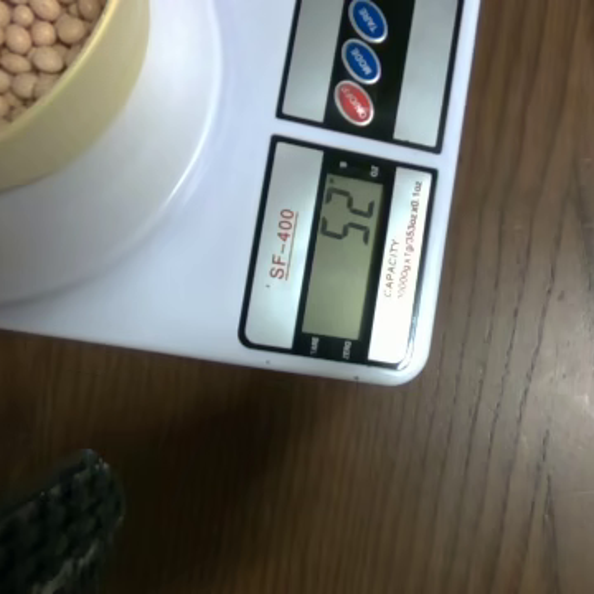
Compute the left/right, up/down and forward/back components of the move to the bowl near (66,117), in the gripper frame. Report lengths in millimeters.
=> Go 67 mm left, 56 mm up and 53 mm forward.
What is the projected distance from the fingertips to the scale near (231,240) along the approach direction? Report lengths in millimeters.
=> 87 mm from the fingertips.
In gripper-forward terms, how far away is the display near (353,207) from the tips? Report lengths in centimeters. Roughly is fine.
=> About 10 cm, forward only.
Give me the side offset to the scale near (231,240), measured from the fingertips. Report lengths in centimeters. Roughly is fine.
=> Roughly 4 cm left for the scale near (231,240).
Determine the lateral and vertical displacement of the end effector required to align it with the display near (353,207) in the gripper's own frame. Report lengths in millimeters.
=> Go 6 mm left and 22 mm up.
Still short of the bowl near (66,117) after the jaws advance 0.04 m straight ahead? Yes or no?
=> yes
